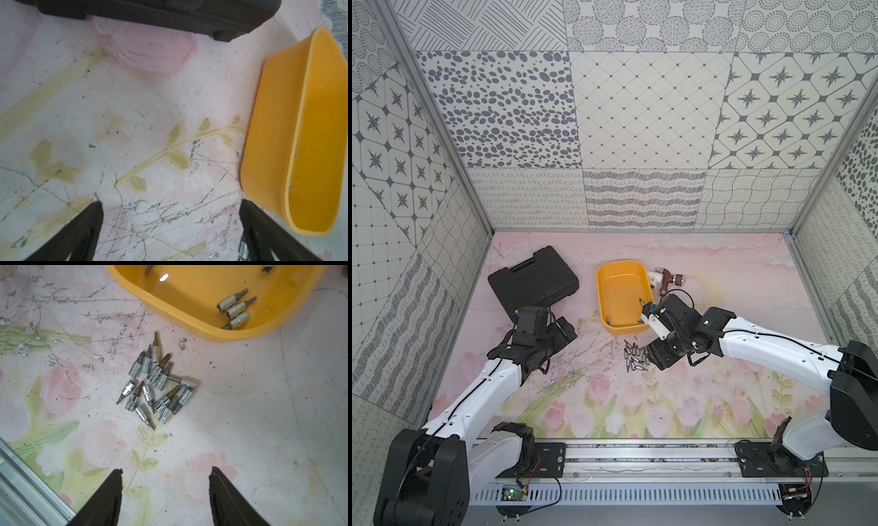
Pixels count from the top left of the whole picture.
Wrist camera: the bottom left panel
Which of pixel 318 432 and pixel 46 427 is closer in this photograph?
pixel 318 432

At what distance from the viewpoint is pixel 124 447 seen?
191 mm

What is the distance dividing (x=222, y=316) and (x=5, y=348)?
0.986 feet

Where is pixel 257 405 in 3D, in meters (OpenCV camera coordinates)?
(0.094, 0.010, 0.174)

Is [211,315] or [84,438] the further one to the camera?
[84,438]

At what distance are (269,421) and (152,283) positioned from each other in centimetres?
20.1

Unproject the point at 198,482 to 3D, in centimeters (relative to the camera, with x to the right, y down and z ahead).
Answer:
(3.0, 10.1, 18.7)

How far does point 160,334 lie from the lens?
17.6cm

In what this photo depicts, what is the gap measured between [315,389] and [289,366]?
3.5cm

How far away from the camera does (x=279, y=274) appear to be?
6.08 inches

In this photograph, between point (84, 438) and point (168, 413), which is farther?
point (84, 438)

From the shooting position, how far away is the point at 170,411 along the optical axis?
174mm

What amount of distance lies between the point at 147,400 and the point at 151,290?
121 mm

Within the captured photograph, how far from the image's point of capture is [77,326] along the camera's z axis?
0.600 feet

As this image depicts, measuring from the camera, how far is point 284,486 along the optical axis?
17.9 cm

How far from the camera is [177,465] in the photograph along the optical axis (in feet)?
0.614

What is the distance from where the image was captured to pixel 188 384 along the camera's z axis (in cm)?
16.7
